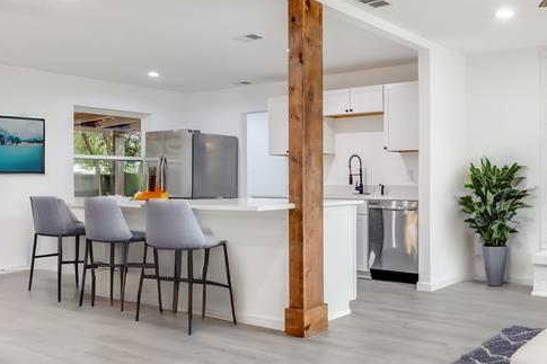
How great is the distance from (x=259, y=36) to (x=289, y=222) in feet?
7.54

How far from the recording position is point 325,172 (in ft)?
24.9

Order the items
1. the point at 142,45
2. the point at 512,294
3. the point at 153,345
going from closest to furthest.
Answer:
the point at 153,345 → the point at 512,294 → the point at 142,45

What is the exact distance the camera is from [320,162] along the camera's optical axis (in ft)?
14.3

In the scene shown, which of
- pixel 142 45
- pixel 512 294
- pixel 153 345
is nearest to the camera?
pixel 153 345

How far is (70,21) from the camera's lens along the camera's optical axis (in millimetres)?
5585

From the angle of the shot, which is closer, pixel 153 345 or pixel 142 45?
pixel 153 345

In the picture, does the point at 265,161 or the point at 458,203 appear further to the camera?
the point at 265,161

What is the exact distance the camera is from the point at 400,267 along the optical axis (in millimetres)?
6183

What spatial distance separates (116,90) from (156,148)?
94 centimetres

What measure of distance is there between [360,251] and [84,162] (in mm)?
4118

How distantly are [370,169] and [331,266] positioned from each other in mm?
2698

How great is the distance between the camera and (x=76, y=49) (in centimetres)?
667

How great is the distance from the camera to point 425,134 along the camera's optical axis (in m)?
5.73

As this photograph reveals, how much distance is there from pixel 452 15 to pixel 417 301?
259 cm

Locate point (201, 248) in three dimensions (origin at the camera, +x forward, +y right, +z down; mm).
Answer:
(4446, -505, 498)

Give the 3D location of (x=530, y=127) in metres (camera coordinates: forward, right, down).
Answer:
(5.67, 2.73, -0.58)

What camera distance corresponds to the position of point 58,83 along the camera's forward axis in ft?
26.4

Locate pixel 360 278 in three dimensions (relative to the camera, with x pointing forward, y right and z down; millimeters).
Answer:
(6518, 1018, 1124)

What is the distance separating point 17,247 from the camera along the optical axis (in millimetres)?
7670

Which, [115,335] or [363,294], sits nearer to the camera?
[115,335]

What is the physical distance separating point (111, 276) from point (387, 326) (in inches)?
101

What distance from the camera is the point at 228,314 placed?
15.6 ft
